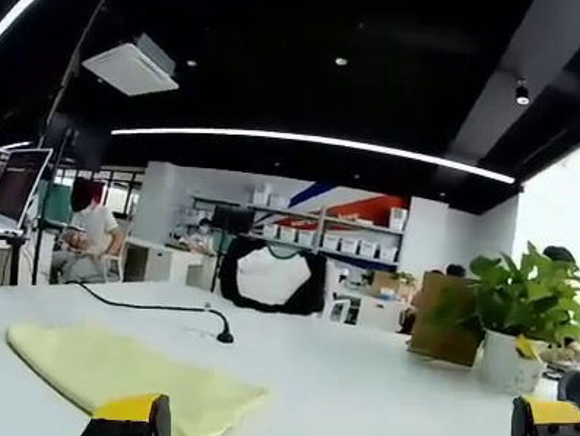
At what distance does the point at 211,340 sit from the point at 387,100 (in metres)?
3.430

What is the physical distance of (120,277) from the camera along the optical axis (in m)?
2.445

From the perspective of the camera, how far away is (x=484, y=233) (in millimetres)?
4666

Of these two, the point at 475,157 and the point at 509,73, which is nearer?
the point at 509,73

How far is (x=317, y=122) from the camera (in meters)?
4.329

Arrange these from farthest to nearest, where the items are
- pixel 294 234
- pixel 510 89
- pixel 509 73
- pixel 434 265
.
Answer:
pixel 294 234
pixel 434 265
pixel 510 89
pixel 509 73

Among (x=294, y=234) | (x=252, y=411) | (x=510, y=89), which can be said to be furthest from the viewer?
(x=294, y=234)

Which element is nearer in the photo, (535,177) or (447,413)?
(447,413)

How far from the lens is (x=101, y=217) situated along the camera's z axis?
2.285 metres

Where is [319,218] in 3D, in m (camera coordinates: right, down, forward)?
(0.522, 0.012, 5.537)

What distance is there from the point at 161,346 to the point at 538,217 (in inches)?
159.35

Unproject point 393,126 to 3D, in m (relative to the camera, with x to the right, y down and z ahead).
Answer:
(1.342, -1.265, 3.866)

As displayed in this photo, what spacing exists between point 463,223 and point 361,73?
3.525 m

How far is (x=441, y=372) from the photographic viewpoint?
0.616 metres

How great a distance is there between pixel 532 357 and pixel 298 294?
3.020ft

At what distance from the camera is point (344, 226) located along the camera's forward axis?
538.1cm

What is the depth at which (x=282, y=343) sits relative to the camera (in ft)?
2.333

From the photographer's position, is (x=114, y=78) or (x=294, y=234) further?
(x=294, y=234)

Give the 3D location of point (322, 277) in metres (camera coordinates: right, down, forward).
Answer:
(0.133, 0.247, 1.269)

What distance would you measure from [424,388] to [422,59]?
285.1cm

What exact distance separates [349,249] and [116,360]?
5.007 metres

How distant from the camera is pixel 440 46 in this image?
2181 millimetres

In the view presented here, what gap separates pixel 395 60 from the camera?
2.619m
